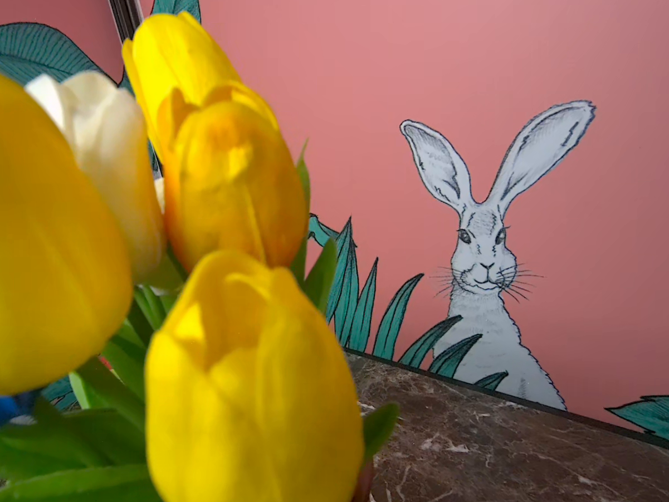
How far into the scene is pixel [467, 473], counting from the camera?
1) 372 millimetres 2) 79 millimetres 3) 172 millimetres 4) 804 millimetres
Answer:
1
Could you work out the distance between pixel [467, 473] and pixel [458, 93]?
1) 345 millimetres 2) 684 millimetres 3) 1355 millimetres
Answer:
1
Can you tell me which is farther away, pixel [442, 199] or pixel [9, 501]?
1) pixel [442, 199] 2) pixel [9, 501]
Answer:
1
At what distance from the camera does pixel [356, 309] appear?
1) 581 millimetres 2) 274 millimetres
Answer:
1
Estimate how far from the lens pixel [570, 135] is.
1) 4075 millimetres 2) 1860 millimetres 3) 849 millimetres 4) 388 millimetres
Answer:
4
